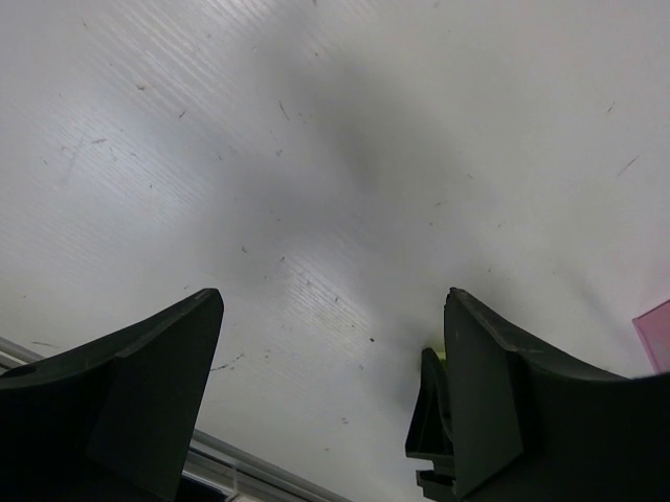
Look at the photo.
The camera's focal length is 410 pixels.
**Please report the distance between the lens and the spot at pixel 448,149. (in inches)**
10.1 inches

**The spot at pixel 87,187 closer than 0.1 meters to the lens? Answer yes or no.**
no

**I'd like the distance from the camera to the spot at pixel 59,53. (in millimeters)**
205 millimeters

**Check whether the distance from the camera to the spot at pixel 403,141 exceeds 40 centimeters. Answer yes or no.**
no

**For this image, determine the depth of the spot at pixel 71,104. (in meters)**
0.216 meters

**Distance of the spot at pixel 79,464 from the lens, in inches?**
3.0 inches

